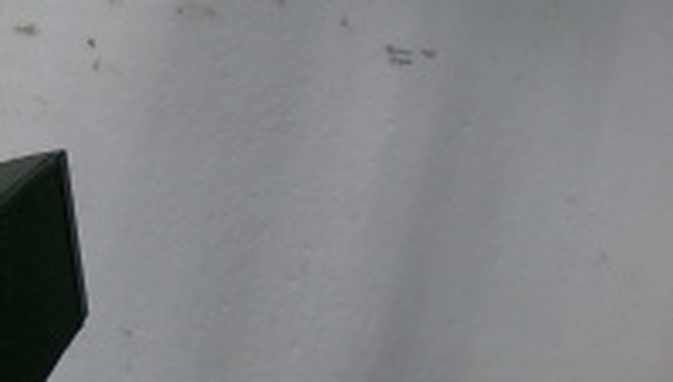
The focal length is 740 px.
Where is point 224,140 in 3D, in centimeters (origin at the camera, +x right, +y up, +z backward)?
(-3.6, 1.7, -24.1)

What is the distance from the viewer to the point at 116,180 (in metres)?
0.243

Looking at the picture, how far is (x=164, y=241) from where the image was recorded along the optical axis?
24.1cm

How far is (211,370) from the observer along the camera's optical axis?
237mm

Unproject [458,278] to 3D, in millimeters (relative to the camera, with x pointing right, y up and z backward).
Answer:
(39, -27, -232)

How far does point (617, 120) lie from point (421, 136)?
0.206ft

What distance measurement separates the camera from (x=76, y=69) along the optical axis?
0.811ft

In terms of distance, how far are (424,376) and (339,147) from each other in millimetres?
77

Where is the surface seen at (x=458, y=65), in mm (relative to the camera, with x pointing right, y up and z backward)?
(40, 41, -236)

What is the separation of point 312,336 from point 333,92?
0.078 meters

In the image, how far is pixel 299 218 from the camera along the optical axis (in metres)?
0.238

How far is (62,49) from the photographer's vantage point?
24.8 centimetres

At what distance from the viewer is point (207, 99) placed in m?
0.243

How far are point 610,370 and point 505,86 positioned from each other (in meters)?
0.095

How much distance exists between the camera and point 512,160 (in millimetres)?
233

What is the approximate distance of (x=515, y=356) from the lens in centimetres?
22.9

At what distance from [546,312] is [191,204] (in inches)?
4.65
